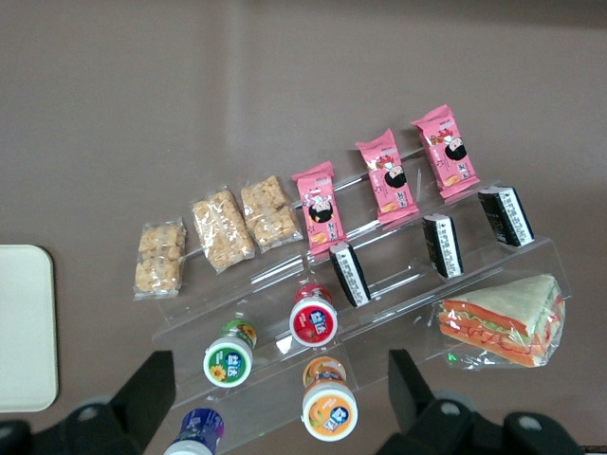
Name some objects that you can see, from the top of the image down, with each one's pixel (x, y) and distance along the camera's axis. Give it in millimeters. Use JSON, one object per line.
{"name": "pink snack packet", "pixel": [439, 135], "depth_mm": 510}
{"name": "pink snack packet", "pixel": [393, 194], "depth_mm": 512}
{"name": "wrapped oat snack", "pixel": [269, 217], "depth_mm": 531}
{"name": "pink snack packet", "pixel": [323, 224], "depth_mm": 513}
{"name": "wrapped oat snack", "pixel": [225, 240], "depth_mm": 535}
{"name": "wrapped oat snack", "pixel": [157, 275], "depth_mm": 525}
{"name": "clear acrylic display stand", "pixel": [404, 288], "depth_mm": 582}
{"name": "wrapped sandwich", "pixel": [521, 321], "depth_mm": 345}
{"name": "white plastic tray", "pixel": [28, 374], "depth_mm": 581}

